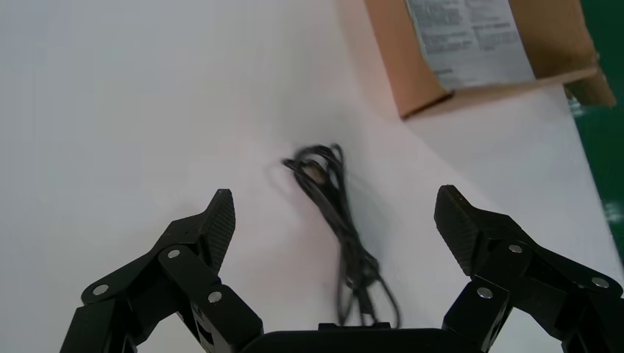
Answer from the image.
> Tell me: pixel (284, 36) or pixel (134, 50), which is nearer the camera?
pixel (134, 50)
> Tell me: pixel (320, 298) or pixel (92, 139), which is nearer the camera?
pixel (92, 139)
> Give me the range from the camera to pixel (266, 212).
around 0.217 m
